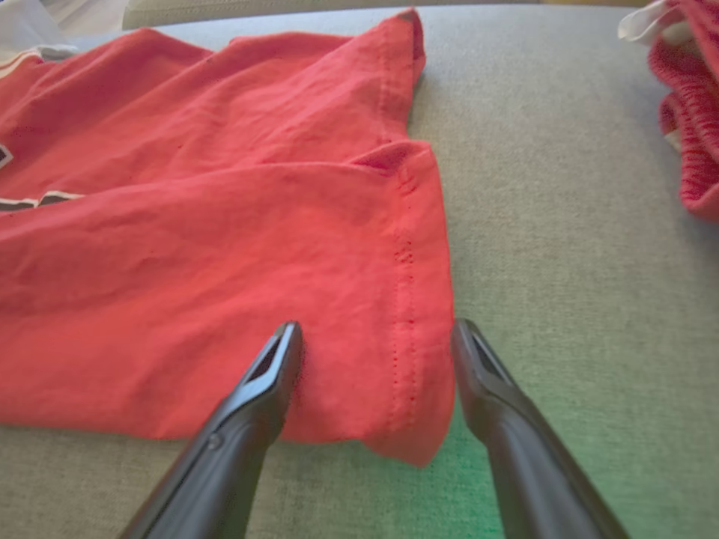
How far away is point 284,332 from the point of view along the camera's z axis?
10.2 cm

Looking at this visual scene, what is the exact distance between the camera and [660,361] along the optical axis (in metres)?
0.111

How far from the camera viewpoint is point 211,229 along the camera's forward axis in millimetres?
139

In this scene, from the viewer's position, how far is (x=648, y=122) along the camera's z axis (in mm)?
172

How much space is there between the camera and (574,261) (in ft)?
0.439

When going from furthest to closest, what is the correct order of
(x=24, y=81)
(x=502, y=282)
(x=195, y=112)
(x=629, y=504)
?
(x=24, y=81)
(x=195, y=112)
(x=502, y=282)
(x=629, y=504)

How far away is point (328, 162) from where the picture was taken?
0.471 feet

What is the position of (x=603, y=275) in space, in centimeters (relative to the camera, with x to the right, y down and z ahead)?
(8.8, 0.2, 12.9)

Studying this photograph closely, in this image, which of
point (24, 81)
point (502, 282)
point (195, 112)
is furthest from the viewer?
point (24, 81)

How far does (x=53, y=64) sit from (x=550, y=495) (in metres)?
0.336

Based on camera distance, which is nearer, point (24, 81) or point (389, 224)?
point (389, 224)

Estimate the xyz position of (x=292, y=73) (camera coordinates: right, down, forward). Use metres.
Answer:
(-0.035, -0.102, 0.200)

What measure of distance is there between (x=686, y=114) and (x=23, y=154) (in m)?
0.312

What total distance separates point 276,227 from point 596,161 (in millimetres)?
140

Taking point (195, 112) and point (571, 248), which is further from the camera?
point (195, 112)

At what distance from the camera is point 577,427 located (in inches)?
4.10

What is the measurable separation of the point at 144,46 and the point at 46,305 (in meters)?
0.156

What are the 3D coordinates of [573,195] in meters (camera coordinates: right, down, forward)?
(0.088, -0.030, 0.151)

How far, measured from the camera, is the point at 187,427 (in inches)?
4.43

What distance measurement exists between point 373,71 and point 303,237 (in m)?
0.096

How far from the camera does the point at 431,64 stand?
222 mm

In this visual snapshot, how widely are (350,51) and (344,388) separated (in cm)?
16.3
